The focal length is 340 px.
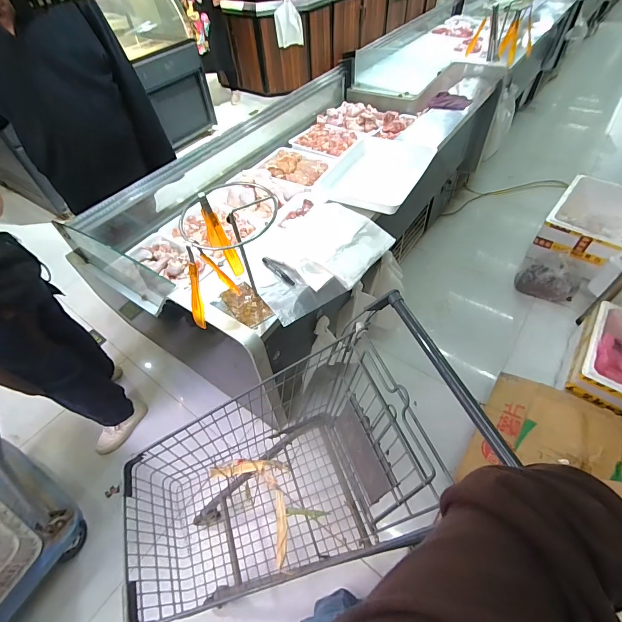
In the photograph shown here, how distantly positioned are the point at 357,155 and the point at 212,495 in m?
1.251

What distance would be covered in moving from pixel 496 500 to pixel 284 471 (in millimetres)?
908

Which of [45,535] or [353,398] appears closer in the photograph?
[353,398]

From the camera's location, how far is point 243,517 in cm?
94.3

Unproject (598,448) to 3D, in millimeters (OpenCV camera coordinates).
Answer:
(952, 454, 1116)

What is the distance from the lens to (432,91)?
6.558 ft

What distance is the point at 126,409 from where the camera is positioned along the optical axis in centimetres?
152.5

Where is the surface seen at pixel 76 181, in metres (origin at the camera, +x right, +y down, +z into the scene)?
(-0.860, -0.476, 1.237)

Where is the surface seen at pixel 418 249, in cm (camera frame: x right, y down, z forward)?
(70.4, -40.4, 221.1)

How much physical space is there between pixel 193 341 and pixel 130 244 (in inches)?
22.65

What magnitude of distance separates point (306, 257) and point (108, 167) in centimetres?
92.9

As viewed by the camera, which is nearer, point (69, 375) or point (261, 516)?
point (261, 516)

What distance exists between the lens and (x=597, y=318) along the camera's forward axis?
1485 millimetres

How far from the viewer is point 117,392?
1.494 m

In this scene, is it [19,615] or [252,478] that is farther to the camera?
[19,615]

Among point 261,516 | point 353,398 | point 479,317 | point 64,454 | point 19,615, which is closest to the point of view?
point 353,398

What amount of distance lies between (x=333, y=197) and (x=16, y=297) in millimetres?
965

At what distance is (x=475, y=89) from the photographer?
1801 millimetres

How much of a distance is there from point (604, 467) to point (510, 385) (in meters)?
0.396

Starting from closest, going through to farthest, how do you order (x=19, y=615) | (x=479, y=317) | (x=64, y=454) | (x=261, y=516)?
(x=261, y=516) → (x=19, y=615) → (x=64, y=454) → (x=479, y=317)

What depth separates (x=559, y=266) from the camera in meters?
1.818

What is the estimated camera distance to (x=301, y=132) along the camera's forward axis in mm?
1991

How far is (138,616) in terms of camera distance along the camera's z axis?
0.630 metres
